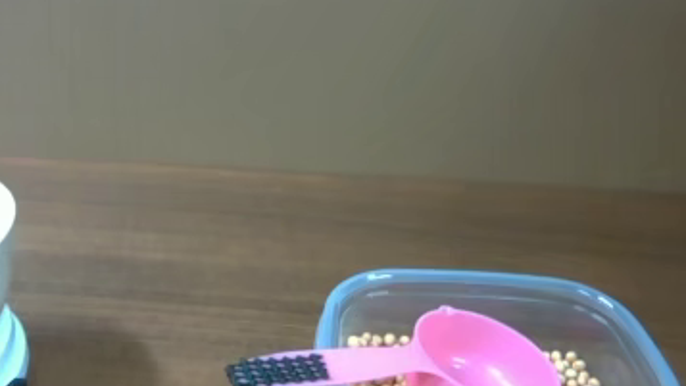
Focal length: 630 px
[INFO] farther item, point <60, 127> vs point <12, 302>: point <60, 127>
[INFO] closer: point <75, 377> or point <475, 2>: point <75, 377>
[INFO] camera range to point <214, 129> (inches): 24.3
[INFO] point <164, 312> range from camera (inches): 16.4
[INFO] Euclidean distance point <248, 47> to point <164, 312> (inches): 10.8
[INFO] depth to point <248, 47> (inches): 22.9
